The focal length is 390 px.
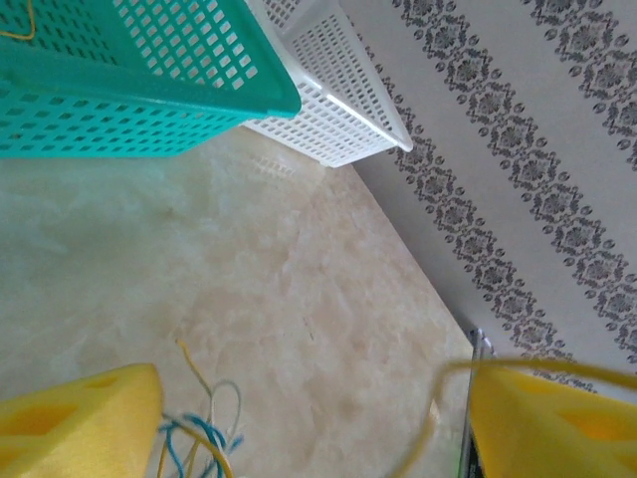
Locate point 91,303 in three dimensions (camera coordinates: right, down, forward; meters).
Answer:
(-0.119, 0.033, 0.210)

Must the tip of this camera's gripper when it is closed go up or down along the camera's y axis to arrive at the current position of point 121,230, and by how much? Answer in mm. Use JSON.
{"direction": "up", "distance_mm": 42}

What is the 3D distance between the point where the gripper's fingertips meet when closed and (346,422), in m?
0.247

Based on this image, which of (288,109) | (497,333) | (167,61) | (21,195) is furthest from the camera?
(497,333)

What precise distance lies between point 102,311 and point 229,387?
0.091 metres

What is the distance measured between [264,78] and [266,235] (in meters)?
0.134

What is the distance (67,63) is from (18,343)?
0.126m

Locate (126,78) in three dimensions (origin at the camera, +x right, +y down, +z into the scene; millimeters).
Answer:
(-75, -67, 158)

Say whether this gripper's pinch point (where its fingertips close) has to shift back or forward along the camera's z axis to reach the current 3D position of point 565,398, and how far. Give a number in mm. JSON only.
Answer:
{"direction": "back", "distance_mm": 20}

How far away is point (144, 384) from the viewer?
87 mm

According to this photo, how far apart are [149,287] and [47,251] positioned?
0.059 m

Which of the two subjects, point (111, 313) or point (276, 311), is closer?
point (111, 313)

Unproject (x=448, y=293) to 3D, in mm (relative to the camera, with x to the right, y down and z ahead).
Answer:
(239, 89, 685)

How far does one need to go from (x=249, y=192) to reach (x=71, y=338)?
209 millimetres

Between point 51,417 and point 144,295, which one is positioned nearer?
point 51,417

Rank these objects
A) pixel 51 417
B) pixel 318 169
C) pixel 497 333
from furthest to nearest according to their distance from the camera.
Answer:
pixel 497 333, pixel 318 169, pixel 51 417

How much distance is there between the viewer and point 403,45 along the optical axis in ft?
1.990

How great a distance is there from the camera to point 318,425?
0.290 metres

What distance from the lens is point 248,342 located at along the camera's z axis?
0.279 m

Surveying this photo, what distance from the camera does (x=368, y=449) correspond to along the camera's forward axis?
31.7 cm

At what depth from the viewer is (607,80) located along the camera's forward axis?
513mm

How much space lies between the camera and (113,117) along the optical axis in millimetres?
200

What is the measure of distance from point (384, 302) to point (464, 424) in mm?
175

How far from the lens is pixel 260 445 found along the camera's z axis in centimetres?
24.4

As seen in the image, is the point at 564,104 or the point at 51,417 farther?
the point at 564,104

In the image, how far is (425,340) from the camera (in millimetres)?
499

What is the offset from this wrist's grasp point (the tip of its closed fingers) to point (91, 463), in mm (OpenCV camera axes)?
(-39, 4, -27)
